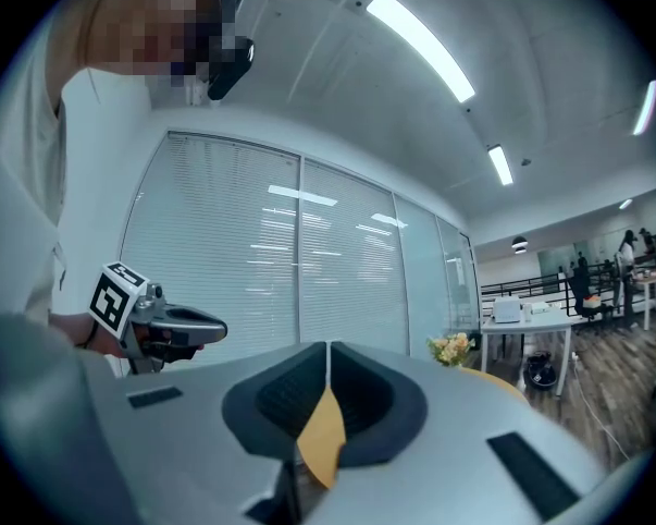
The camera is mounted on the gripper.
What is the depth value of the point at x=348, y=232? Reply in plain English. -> 1.3 metres from the camera.
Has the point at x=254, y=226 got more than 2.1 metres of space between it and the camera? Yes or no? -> No
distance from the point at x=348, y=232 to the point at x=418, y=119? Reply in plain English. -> Estimated: 2.3 metres.
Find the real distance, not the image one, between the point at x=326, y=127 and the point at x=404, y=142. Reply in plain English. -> About 1.7 metres, straight-line.
